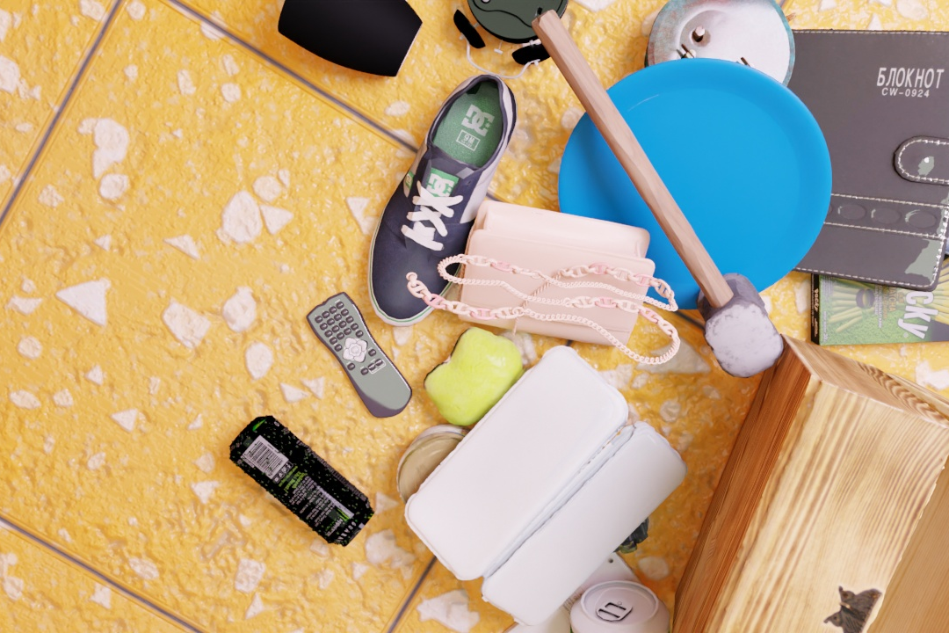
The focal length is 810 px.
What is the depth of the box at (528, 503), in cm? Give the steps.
Endpoints: (624, 398), (453, 574)
Actual size ≈ 21.1 cm
Apparent size = √((624 − 453)² + (574 − 398)²) = 245 px
Distance = focal length × actual size ÷ apparent size = 810 × 21.1 ÷ 245 = 69.8 cm
